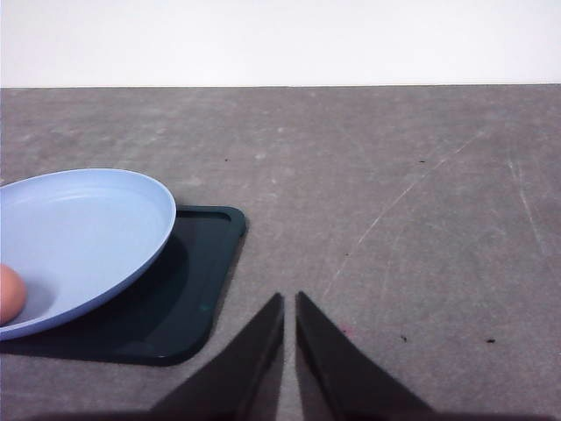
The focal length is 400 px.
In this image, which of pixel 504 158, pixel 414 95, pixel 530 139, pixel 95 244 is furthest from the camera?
pixel 414 95

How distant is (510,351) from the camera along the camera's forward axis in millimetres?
243

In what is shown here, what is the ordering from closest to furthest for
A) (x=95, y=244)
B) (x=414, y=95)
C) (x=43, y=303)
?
(x=43, y=303) < (x=95, y=244) < (x=414, y=95)

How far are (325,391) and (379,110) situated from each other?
22.40 inches

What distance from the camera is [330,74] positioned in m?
0.695

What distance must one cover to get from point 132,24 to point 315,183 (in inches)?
19.20

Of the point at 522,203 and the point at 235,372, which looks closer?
the point at 235,372

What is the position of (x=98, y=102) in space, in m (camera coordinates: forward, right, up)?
(0.668, -0.317, 0.180)

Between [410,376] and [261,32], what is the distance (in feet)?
1.966

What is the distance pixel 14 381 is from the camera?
234mm

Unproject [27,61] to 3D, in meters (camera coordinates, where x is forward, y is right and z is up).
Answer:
(0.732, -0.481, 0.272)

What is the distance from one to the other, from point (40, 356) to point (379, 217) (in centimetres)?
27.9

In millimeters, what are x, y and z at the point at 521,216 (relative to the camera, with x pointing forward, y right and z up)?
(359, 211, -6)

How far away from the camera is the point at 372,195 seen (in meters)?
0.396

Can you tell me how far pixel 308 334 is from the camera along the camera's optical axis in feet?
0.307

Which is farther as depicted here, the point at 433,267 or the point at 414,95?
the point at 414,95

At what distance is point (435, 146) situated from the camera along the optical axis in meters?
0.483

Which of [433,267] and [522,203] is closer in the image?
[433,267]

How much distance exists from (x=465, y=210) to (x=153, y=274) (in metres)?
0.280

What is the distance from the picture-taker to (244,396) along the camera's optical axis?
6.9cm

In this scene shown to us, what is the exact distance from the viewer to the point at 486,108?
58.8 cm

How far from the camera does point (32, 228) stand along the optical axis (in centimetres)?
34.7

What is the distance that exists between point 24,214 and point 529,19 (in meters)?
0.732
